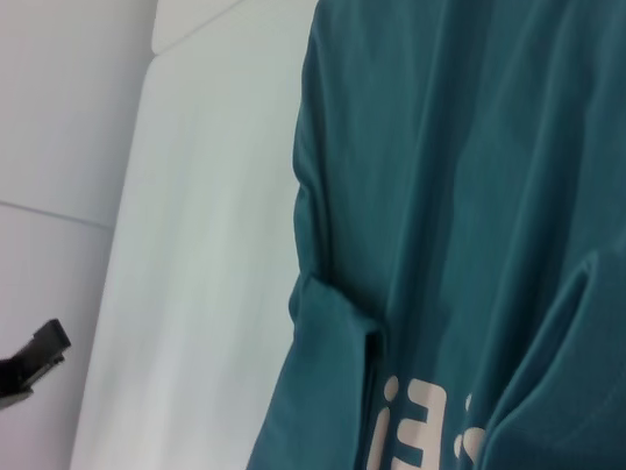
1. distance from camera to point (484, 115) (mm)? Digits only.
355
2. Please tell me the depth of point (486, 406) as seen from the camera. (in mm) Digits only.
311
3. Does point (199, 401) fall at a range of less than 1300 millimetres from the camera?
yep
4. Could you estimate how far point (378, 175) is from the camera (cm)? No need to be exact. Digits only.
42
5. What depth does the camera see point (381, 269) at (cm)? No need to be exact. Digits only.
40
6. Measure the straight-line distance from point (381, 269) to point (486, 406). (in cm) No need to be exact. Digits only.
11
